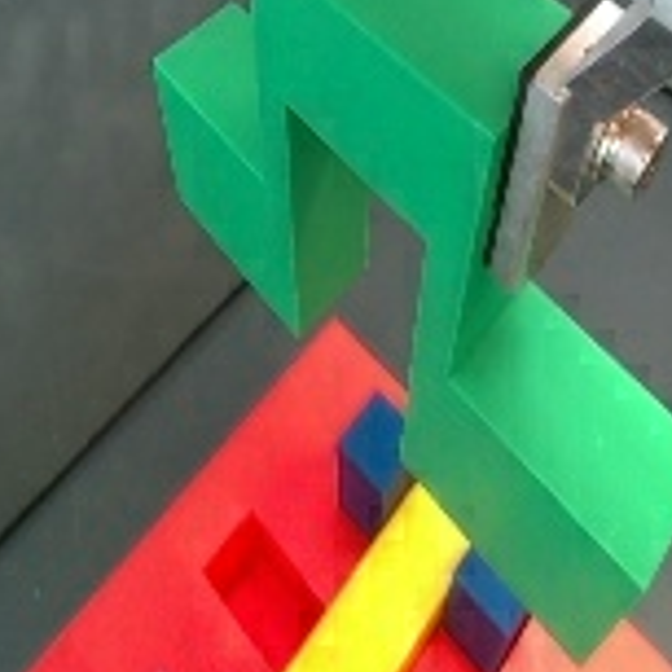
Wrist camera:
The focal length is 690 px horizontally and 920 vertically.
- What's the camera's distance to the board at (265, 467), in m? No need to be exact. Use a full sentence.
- The camera is separated from the board at (265, 467) by 0.39 metres.
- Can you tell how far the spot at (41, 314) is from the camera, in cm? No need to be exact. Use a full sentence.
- In this image, the depth of the spot at (41, 314) is roughly 43 centimetres.
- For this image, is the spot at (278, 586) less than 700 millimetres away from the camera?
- Yes.
